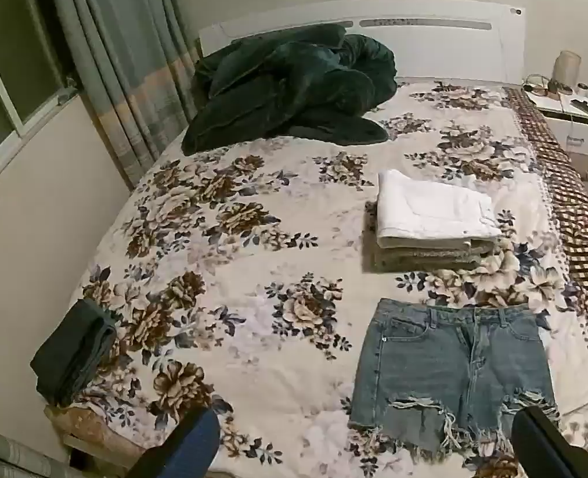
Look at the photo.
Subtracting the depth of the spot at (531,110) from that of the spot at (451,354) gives -0.73 m.
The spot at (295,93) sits 1.36 m from the camera.
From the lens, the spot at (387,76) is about 1.69 m away.
